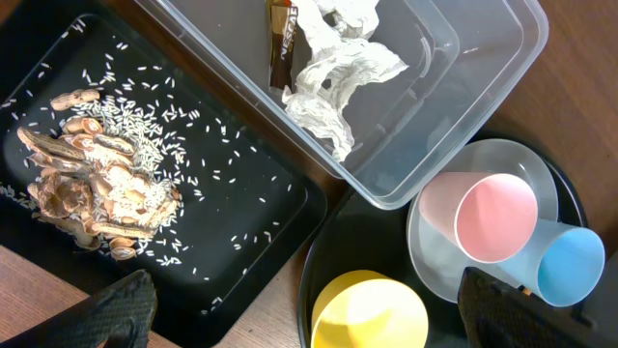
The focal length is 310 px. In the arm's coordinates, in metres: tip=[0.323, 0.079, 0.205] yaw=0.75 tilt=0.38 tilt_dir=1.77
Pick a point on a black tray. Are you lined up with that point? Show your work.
Black tray: pixel (230, 214)
Where the gripper would land: (264, 180)
Gap right in the image ≈ -0.033 m
Gap up in the image ≈ -0.032 m
Image right, in the arm's axes = (cos(yaw), sin(yaw)) = (cos(0.75), sin(0.75)) = (0.732, 0.682)
Image up, in the arm's axes = (-sin(yaw), cos(yaw)) = (-0.682, 0.732)
Move = gap right × image right + gap up × image up = -0.033 × (0.732, 0.682) + (-0.032) × (-0.682, 0.732) = (-0.002, -0.046) m
Goal = tip + move = (0.323, 0.079) + (-0.002, -0.046) = (0.321, 0.033) m
Length of the move = √((-0.002)² + (-0.046)²) = 0.046 m
Lined up (within 0.02 m)? 0.046 ≥ 0.02, so no
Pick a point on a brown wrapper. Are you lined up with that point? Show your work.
Brown wrapper: pixel (280, 75)
Where the gripper would land: (264, 180)
Gap right in the image ≈ 0.011 m
Gap up in the image ≈ 0.091 m
Image right, in the arm's axes = (cos(yaw), sin(yaw)) = (cos(0.75), sin(0.75)) = (0.732, 0.682)
Image up, in the arm's axes = (-sin(yaw), cos(yaw)) = (-0.682, 0.732)
Move = gap right × image right + gap up × image up = 0.011 × (0.732, 0.682) + 0.091 × (-0.682, 0.732) = (-0.054, 0.074) m
Goal = tip + move = (0.323, 0.079) + (-0.054, 0.074) = (0.269, 0.153) m
Length of the move = √((-0.054)² + 0.074²) = 0.092 m
Lined up (within 0.02 m)? 0.092 ≥ 0.02, so no
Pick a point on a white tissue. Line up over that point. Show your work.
White tissue: pixel (352, 62)
Where the gripper would land: (264, 180)
Gap right in the image ≈ 0.081 m
Gap up in the image ≈ 0.110 m
Image right, in the arm's axes = (cos(yaw), sin(yaw)) = (cos(0.75), sin(0.75)) = (0.732, 0.682)
Image up, in the arm's axes = (-sin(yaw), cos(yaw)) = (-0.682, 0.732)
Move = gap right × image right + gap up × image up = 0.081 × (0.732, 0.682) + 0.110 × (-0.682, 0.732) = (-0.016, 0.136) m
Goal = tip + move = (0.323, 0.079) + (-0.016, 0.136) = (0.307, 0.215) m
Length of the move = √((-0.016)² + 0.136²) = 0.137 m
Lined up already (within 0.02 m)? 0.137 ≥ 0.02, so no
